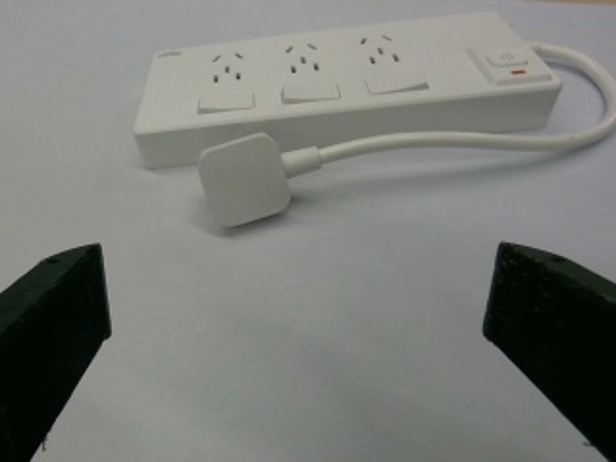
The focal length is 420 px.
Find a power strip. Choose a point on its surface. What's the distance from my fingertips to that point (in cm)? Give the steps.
Where the fingertips would meet: at (290, 255), depth ≈ 11.2 cm
Power strip: at (318, 89), depth ≈ 21.5 cm
Forward = object depth - fingertip depth = 21.5 - 11.2 = 10.3 cm
Right of the fingertips ≈ 2.3 cm
Down from the fingertips ≈ -7.9 cm
Straight-line distance = √(forward² + right² + down²) = √(10.3² + 2.3² + (-7.9)²) = 13.2 cm
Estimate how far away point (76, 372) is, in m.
0.079
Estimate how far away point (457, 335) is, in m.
0.149
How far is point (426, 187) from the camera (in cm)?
19.8
